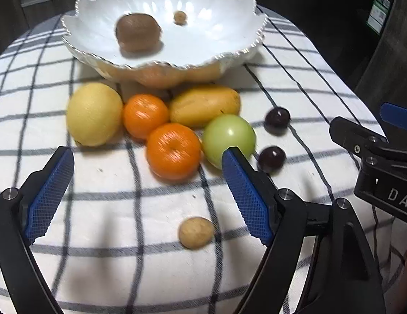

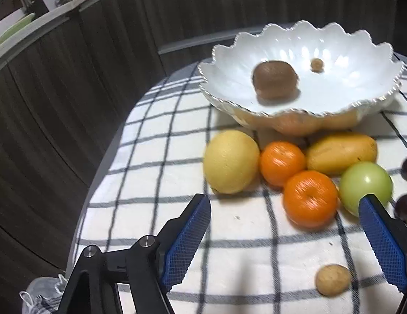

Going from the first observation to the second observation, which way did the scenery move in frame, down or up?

Down.

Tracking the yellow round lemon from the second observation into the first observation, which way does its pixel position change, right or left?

Left.

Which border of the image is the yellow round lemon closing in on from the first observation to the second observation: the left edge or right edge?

Right edge.

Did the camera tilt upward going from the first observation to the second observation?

Yes.

